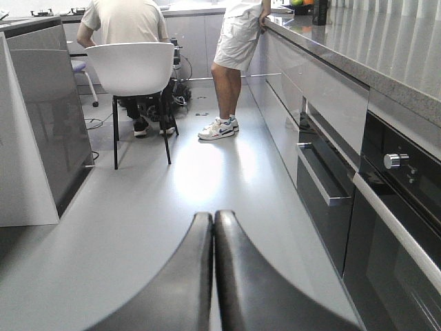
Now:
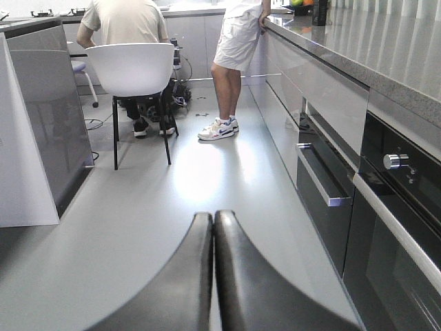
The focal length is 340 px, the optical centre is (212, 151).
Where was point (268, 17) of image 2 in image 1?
[268, 17]
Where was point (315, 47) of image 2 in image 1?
[316, 46]
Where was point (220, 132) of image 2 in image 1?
[220, 131]
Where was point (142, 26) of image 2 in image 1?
[142, 26]
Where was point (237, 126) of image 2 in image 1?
[237, 126]
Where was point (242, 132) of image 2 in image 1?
[242, 132]
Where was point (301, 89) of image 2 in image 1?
[301, 89]
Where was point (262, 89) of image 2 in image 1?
[262, 88]
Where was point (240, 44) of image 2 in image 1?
[240, 43]
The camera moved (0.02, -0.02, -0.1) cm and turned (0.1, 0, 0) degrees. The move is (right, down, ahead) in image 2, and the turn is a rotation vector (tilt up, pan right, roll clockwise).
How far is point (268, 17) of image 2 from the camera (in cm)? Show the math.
Match in image 1: (268, 17)
Lens distortion: small
Corrected for the turn = (268, 17) rotated by (-0.1, 0, 0) degrees = (268, 18)
Parallax in y = 18 - 17 = 1 px, too small to triangulate
Depth ≈ 217.2 cm
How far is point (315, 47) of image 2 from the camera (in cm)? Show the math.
Match in image 1: (316, 46)
Lens distortion: small
Corrected for the turn = (316, 46) rotated by (-0.1, 0, 0) degrees = (316, 47)
Parallax in x = 316 - 315 = 1 px, too small to triangulate
Depth ≈ 115.9 cm
